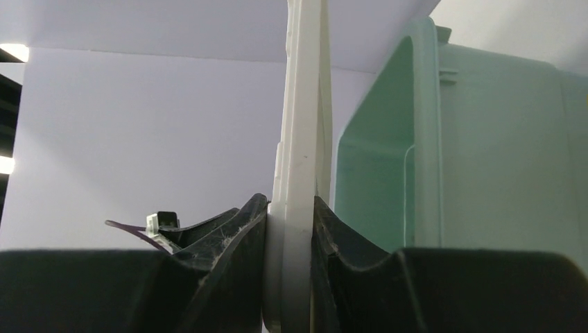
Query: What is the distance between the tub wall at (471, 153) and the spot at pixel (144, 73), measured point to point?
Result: 841 mm
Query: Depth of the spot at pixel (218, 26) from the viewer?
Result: 665 mm
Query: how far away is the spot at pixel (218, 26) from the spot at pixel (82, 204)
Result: 547 mm
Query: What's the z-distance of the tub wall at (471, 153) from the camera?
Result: 184 mm
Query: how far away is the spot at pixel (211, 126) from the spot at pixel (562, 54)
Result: 691 mm
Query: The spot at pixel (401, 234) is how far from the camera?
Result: 410 mm
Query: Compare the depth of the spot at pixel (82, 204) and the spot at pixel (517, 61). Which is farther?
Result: The spot at pixel (82, 204)
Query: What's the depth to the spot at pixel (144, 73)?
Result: 806 mm
